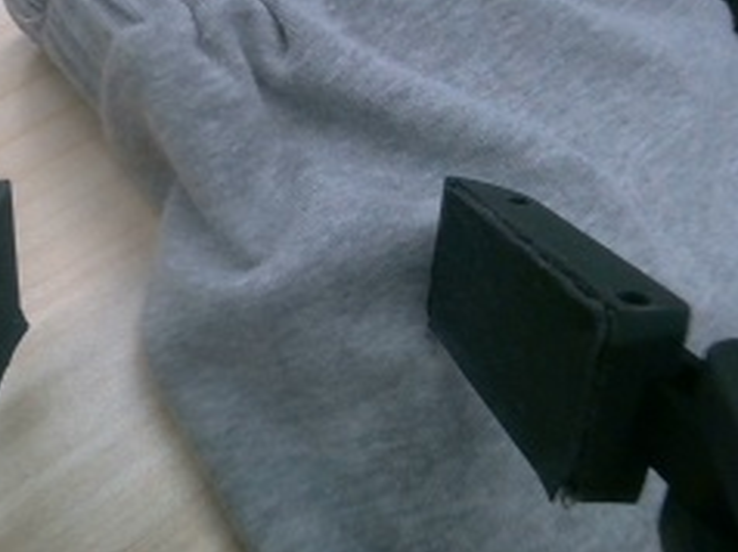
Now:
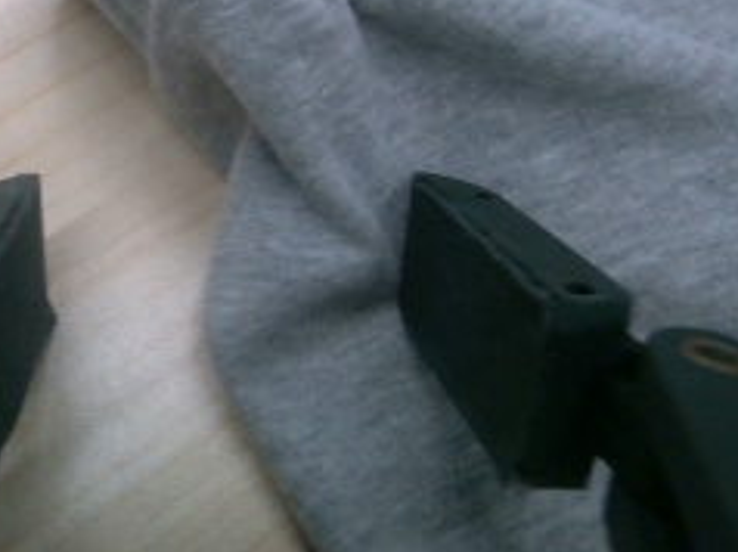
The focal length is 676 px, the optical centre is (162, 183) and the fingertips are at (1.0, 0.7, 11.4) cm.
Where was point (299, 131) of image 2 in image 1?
[207, 178]
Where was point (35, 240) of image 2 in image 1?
[4, 245]
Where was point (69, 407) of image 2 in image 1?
[31, 403]
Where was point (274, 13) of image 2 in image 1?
[193, 85]
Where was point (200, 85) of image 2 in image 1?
[141, 139]
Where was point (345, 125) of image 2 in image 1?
[250, 176]
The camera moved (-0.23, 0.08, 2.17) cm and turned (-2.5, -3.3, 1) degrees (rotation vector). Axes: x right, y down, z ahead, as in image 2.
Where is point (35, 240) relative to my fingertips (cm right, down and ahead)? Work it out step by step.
Match in image 1: (4, 245)
Lens distortion: too large to triangulate
Depth ≈ 9.1 cm
Right of the camera = (x - centre x) · depth / focal length = (35 - 162) · 9.1 / 676 = -1.7 cm
Down from the camera = (y - centre y) · depth / focal length = (240 - 183) · 9.1 / 676 = 0.8 cm
Offset = (right, down, depth) - fingertips = (-1.7, 0.8, 9.1) - (1.0, 0.7, 11.4) = (-2.7, 0.1, -2.3) cm
Would closing now pinch that exact spot? maybe
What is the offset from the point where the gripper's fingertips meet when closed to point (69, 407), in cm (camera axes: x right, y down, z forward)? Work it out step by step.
Match in image 1: (31, 403)
Lens distortion: small
With the camera's turn undone = (31, 403) rotated by (2.5, 3.3, -1) degrees = (76, 371)
Parallax in y = 371 - 407 = -36 px
Pixels from centre = 371 - 183 = 188 px
Depth = (focal length · move down - pixels from centre · move ahead) / parallax = (676 · 0.08 - 188 · 2.17) / (-36) = (54.08 - 407.96) / (-36) = -353.88 / (-36) = 9.8 cm
Right of the camera = (x - centre x) · depth / focal length = (69 - 162) · 9.8 / 676 = -1.3 cm
Down from the camera = (y - centre y) · depth / focal length = (407 - 183) · 9.8 / 676 = 3.2 cm
Offset = (right, down, depth) - fingertips = (-1.3, 3.2, 9.8) - (1.0, 0.7, 11.4) = (-2.3, 2.5, -1.6) cm
Would closing now pinch that exact spot? no
